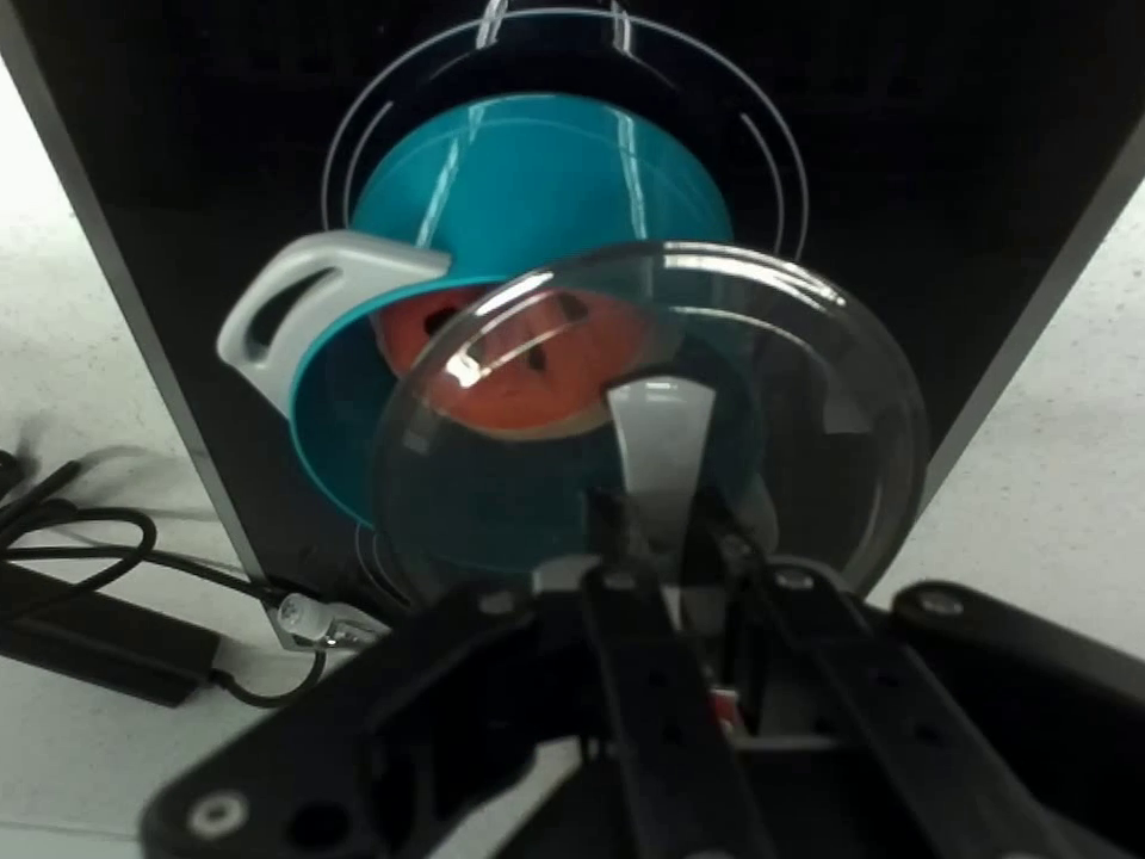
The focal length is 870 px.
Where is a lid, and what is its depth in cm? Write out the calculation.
Location: (669, 371)
Opposite edges: (380, 427), (922, 407)
Size in pixels = √((922 - 380)² + (427 - 407)²) = 542 px
True size ≈ 10.5 cm
Distance from the camera = focal length × true size / size in pixels = 870 × 10.5 / 542 = 16.9 cm
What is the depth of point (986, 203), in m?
0.236
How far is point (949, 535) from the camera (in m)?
0.363
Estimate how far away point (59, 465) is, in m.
0.395
